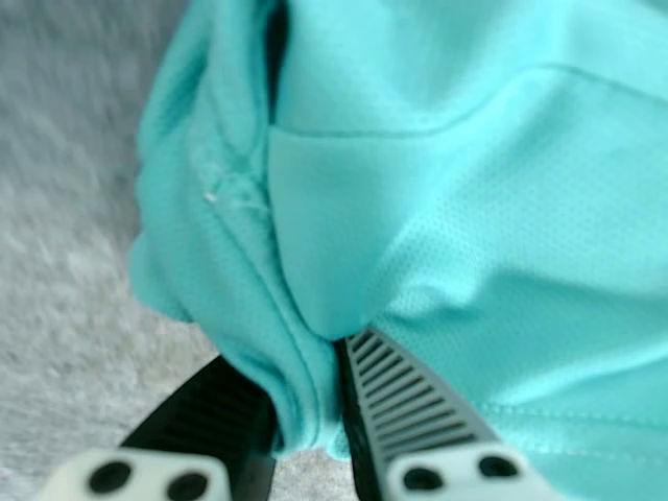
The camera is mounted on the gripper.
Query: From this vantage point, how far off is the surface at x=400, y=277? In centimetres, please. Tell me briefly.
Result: Depth: 10.7 centimetres.
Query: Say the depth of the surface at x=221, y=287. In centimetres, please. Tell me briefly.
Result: Somewhere near 9.8 centimetres.
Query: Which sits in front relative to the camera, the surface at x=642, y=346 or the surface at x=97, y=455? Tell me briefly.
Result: The surface at x=97, y=455, by the look of it.
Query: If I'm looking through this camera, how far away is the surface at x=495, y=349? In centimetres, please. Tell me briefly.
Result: About 11.7 centimetres from the camera.
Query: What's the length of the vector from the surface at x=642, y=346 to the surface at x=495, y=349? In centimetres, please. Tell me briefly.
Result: They're about 3.7 centimetres apart.
